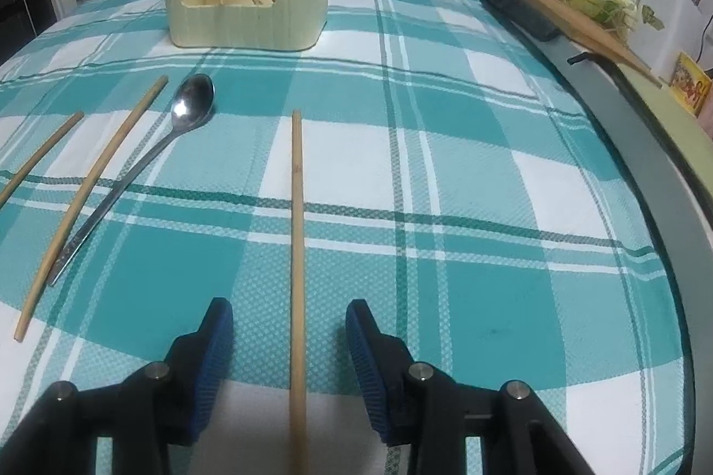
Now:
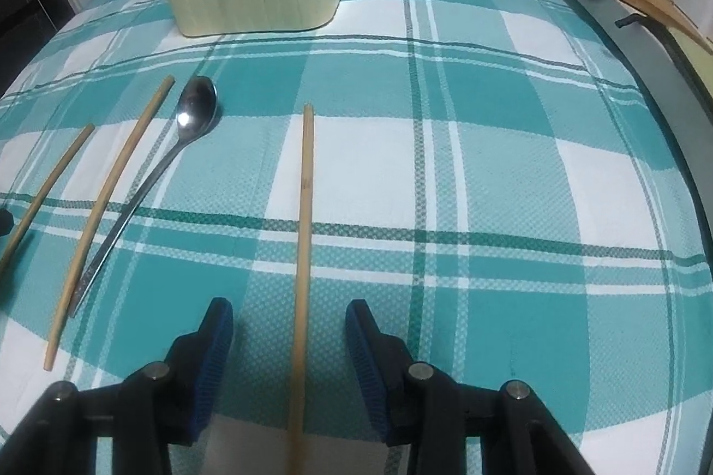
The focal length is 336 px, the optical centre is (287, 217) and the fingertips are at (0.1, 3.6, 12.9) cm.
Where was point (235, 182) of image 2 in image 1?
[229, 167]
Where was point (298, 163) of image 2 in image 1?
[288, 153]
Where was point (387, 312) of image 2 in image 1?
[376, 277]
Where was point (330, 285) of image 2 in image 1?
[323, 254]
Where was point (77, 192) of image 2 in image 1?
[63, 170]
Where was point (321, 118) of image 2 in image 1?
[307, 121]
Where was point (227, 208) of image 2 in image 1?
[222, 187]
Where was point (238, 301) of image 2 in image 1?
[234, 267]
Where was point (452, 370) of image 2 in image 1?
[439, 328]
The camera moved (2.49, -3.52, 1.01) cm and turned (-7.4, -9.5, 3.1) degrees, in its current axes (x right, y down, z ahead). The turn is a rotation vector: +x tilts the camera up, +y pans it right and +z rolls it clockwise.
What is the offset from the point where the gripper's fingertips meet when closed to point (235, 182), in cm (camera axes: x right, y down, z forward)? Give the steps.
Same point in image 1: (229, 167)
Lens distortion: small
Without the rotation = (229, 167) rotated by (7.4, 9.5, -3.1) degrees = (281, 124)
Disparity in y = 124 - 182 = -58 px
Pixels from centre = 124 - 217 = -93 px
Depth = (focal length * move down - pixels from centre * move ahead) / disparity = (336 * (-3.52) - (-93) * 1.01) / (-58) = (-1182.72 - (-93.93)) / (-58) = -1088.79 / (-58) = 18.8 cm
Right of the camera = (x - centre x) * depth / focal length = (235 - 287) * 18.8 / 336 = -2.9 cm
Down from the camera = (y - centre y) * depth / focal length = (182 - 217) * 18.8 / 336 = -2.0 cm
Offset = (right, down, depth) - fingertips = (-2.9, -2.0, 18.8) - (0.1, 3.6, 12.9) = (-3.0, -5.6, 5.9) cm
Would closing now pinch that exact spot? no
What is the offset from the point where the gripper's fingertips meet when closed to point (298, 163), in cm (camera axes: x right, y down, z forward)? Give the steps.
Same point in image 1: (288, 153)
Lens distortion: small
Without the rotation = (288, 153) rotated by (7.4, 9.5, -3.1) degrees = (340, 104)
Disparity in y = 104 - 163 = -59 px
Pixels from centre = 104 - 217 = -113 px
Depth = (focal length * move down - pixels from centre * move ahead) / disparity = (336 * (-3.52) - (-113) * 1.01) / (-59) = (-1182.72 - (-114.13)) / (-59) = -1068.59 / (-59) = 18.1 cm
Right of the camera = (x - centre x) * depth / focal length = (298 - 287) * 18.1 / 336 = 0.6 cm
Down from the camera = (y - centre y) * depth / focal length = (163 - 217) * 18.1 / 336 = -2.9 cm
Offset = (right, down, depth) - fingertips = (0.6, -2.9, 18.1) - (0.1, 3.6, 12.9) = (0.5, -6.5, 5.2) cm
Would closing now pinch that exact spot? no
